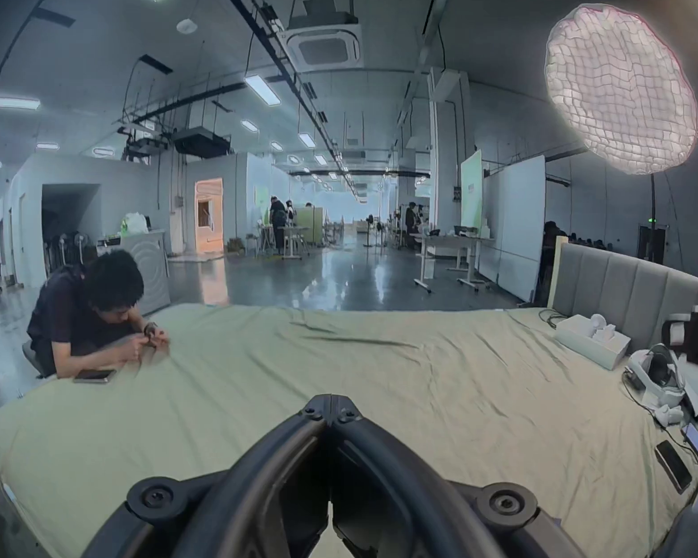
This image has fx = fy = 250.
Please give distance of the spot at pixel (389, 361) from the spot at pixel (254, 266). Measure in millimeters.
Roughly 4570 mm in a straight line.

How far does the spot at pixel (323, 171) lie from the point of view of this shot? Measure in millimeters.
About 6912 mm.

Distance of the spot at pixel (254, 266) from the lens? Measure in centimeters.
Maybe 476.2 cm.

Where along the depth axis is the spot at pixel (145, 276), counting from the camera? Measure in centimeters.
It's roughly 197.1 cm from the lens.

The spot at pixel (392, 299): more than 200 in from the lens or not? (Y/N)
N

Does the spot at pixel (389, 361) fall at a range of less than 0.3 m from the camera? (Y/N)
N

